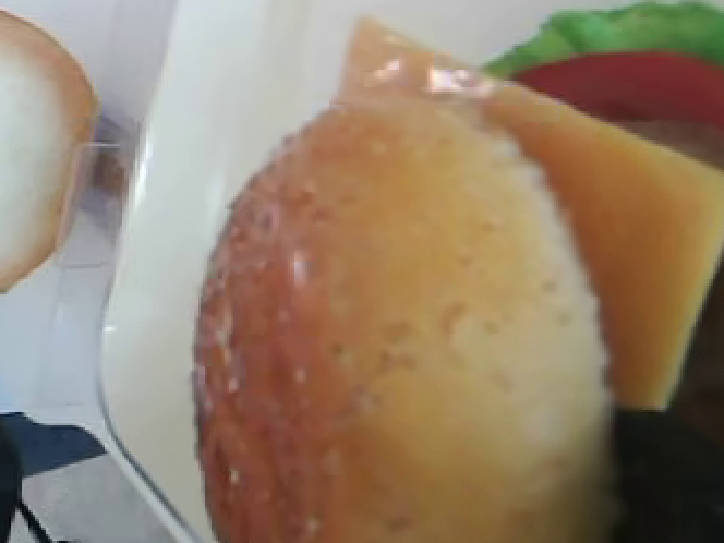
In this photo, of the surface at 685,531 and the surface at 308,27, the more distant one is the surface at 308,27.
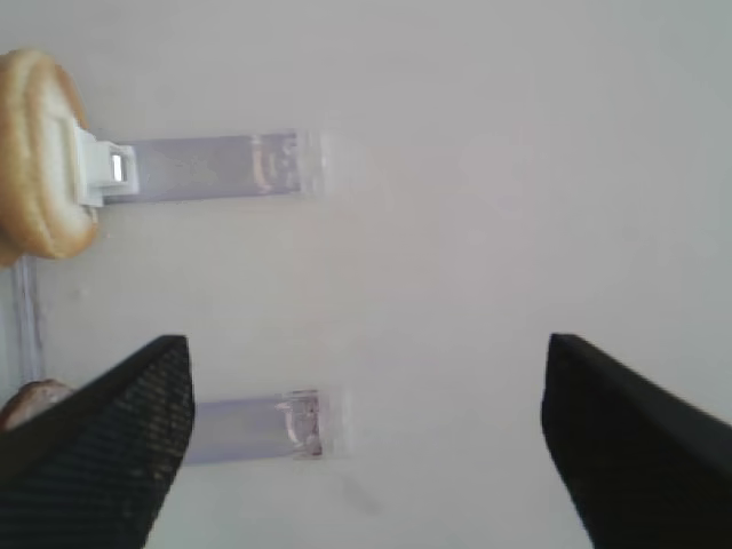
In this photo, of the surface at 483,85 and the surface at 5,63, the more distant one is the surface at 483,85.
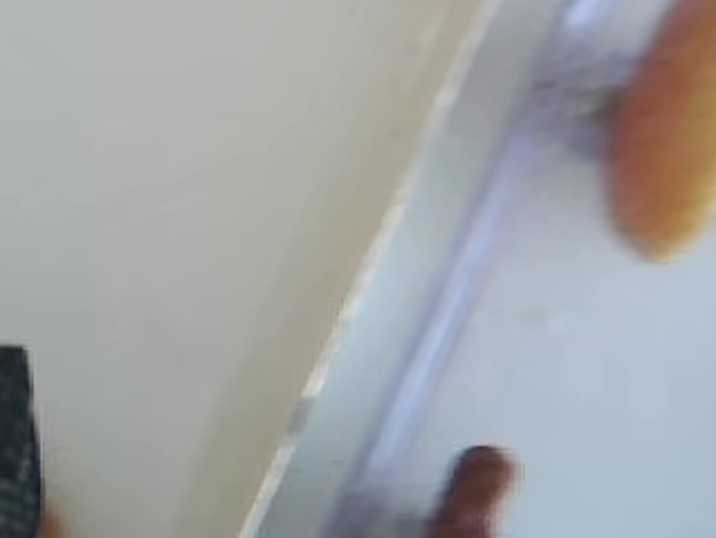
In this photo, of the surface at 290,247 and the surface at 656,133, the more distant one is the surface at 290,247.
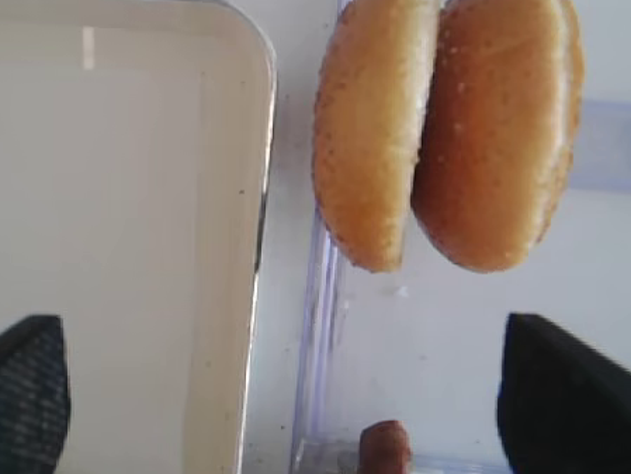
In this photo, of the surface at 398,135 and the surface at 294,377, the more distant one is the surface at 294,377.
